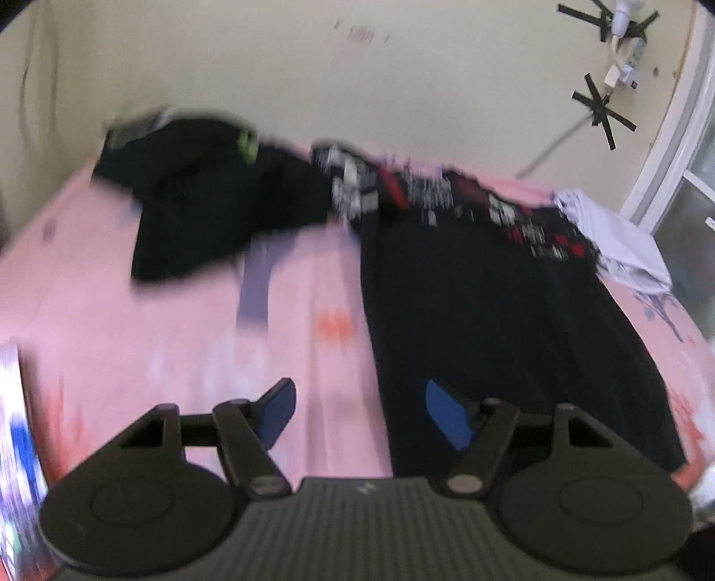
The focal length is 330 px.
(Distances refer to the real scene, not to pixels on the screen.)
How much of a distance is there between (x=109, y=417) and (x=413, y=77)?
0.542m

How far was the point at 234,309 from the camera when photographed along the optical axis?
22.1cm

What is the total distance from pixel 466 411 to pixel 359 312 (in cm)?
15.3

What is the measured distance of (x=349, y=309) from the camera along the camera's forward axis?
24.4cm

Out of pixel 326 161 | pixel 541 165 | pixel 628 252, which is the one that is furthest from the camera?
pixel 541 165

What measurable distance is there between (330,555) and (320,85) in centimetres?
52.1

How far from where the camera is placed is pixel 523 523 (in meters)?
0.046

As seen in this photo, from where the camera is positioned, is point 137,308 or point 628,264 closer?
point 137,308

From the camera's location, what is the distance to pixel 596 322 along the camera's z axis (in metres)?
0.282

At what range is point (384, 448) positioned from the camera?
0.176 m

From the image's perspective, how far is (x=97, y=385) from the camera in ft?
0.505

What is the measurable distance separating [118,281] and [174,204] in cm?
8.8

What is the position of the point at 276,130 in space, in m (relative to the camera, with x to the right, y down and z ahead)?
(-0.138, -0.273, 0.450)

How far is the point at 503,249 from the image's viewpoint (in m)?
0.302

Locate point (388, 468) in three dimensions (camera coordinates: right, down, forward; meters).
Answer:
(0.012, 0.089, 0.168)

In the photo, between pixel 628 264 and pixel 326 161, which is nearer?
pixel 326 161

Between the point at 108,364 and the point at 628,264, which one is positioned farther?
the point at 628,264

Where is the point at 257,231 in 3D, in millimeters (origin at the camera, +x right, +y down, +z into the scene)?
(-97, -68, 282)

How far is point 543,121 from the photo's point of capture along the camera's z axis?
476mm

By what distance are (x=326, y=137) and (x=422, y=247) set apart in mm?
311

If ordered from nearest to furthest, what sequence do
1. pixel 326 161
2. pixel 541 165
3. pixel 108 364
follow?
pixel 108 364 → pixel 326 161 → pixel 541 165

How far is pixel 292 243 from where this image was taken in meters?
0.284

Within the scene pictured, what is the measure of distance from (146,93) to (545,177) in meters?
0.739
